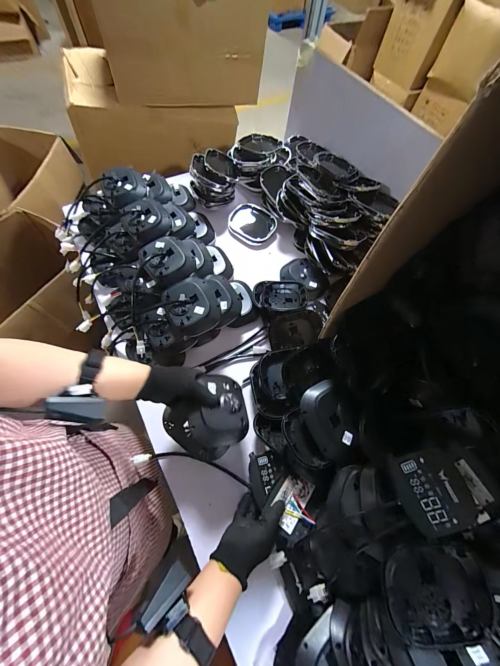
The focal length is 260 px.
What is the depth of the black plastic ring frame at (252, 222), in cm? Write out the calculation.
Edges: (232, 211), (270, 238)
Physical size ≈ 15.1 cm
Size in pixels = √((270 − 232)² + (238 − 211)²) = 47 px
Depth = focal length × physical size ÷ size in pixels = 260 × 15.1 ÷ 47 = 83.5 cm
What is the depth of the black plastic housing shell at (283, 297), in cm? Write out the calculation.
Edges: (252, 297), (308, 297)
Physical size ≈ 14.6 cm
Size in pixels = 308 − 252 = 56 px
Depth = focal length × physical size ÷ size in pixels = 260 × 14.6 ÷ 56 = 67.8 cm
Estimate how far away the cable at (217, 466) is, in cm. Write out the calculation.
Edges: (131, 459), (249, 483)
Physical size ≈ 24.9 cm
Size in pixels = √((249 − 131)² + (483 − 459)²) = 120 px
Depth = focal length × physical size ÷ size in pixels = 260 × 24.9 ÷ 120 = 54.0 cm
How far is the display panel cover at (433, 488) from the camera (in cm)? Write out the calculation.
Edges: (413, 453), (451, 535)
Physical size ≈ 13.4 cm
Size in pixels = √((451 − 413)² + (535 − 453)²) = 90 px
Depth = focal length × physical size ÷ size in pixels = 260 × 13.4 ÷ 90 = 38.7 cm
